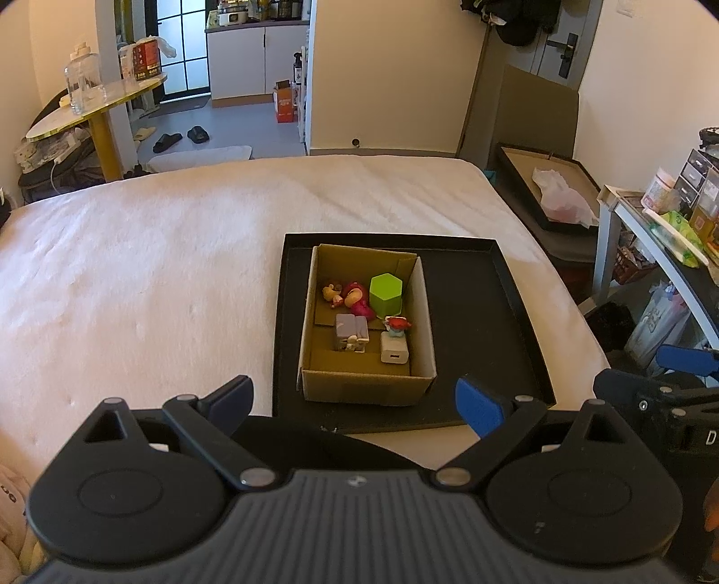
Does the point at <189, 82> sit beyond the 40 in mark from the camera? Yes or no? yes
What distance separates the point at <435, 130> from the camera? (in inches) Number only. 69.4
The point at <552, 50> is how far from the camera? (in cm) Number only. 90.9
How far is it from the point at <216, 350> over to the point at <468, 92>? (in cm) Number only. 189.5
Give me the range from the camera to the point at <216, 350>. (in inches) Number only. 17.9
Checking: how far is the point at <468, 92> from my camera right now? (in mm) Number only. 1582
